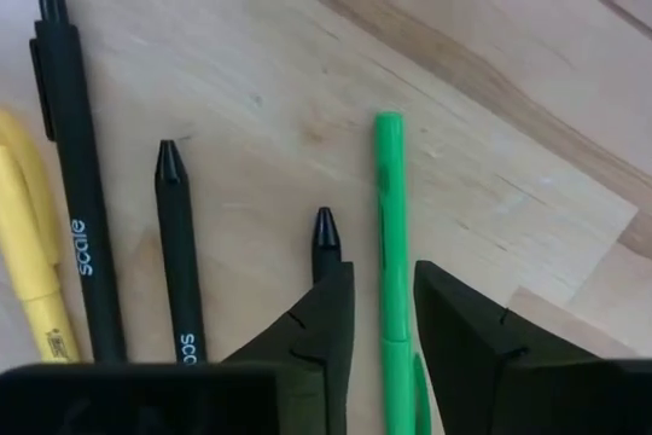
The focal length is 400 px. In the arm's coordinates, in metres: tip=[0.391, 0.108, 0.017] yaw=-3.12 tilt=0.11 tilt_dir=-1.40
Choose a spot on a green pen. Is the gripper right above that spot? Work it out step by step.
Green pen: pixel (390, 218)
Where the gripper would land: (386, 256)
Gap right in the image ≈ 0.001 m
Gap up in the image ≈ 0.013 m
Image right, in the arm's axes = (cos(yaw), sin(yaw)) = (cos(-3.12), sin(-3.12)) = (-1.000, -0.022)
Image up, in the arm's axes = (-sin(yaw), cos(yaw)) = (0.022, -1.000)
Move = gap right × image right + gap up × image up = 0.001 × (-1.000, -0.022) + 0.013 × (0.022, -1.000) = (-0.001, -0.013) m
New position = tip + move = (0.391, 0.108) + (-0.001, -0.013) = (0.390, 0.095) m
Distance to move = √((-0.001)² + (-0.013)²) = 0.013 m
Lined up (within 0.02 m)? 0.013 < 0.02, so yes
